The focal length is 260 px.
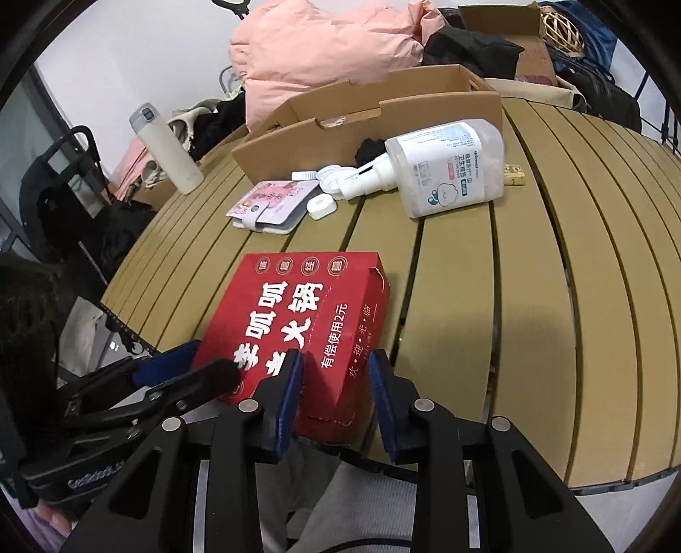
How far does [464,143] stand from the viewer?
0.139m

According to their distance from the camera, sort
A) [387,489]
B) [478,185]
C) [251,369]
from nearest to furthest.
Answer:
[387,489] → [251,369] → [478,185]

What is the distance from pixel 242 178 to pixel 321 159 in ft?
0.593

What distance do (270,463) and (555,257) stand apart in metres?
0.204

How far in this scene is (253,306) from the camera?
0.161m

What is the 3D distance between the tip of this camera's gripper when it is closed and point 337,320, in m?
0.021

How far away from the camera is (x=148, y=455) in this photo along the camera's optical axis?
48 millimetres

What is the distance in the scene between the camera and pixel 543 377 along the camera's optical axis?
10.4 centimetres

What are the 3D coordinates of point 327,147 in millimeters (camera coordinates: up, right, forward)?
(157, -10, 262)

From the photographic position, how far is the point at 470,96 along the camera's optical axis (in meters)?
0.170

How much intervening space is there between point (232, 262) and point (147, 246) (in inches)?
11.87

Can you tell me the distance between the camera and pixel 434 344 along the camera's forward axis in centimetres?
14.0

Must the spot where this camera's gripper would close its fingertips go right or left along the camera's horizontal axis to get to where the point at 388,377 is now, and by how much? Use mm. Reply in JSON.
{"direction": "right", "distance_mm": 20}

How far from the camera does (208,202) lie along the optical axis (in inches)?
15.12

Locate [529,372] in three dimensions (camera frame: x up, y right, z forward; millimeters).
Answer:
(-46, 107, 110)

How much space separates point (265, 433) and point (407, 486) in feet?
0.286

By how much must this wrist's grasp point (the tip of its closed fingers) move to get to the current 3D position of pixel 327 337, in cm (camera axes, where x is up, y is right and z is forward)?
(1.2, -0.5, 0.0)

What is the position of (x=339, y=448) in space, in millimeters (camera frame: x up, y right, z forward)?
(-88, 2, 125)

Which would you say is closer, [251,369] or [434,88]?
[251,369]

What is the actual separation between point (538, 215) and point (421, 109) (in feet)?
0.474

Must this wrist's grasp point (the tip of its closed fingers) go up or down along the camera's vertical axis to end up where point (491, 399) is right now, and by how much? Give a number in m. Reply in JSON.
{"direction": "down", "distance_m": 0.023}

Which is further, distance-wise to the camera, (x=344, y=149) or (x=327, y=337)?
(x=344, y=149)

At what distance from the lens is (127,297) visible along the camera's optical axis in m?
0.330

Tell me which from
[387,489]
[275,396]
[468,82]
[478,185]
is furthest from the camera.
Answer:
[468,82]

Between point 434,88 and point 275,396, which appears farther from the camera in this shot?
point 434,88

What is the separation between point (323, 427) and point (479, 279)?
0.419ft

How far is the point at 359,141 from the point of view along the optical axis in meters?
0.249
